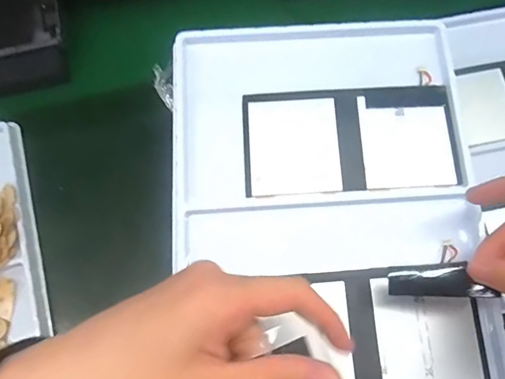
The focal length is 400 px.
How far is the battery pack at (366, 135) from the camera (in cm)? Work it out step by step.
Edges: (243, 146), (455, 134)
True span ~ 17.6 cm
Span in pixels = sqrt((455 - 243)**2 + (146 - 134)**2) = 212 px
Distance from the camera = focal length * true span / span in pixels = 400 * 17.6 / 212 = 33.2 cm
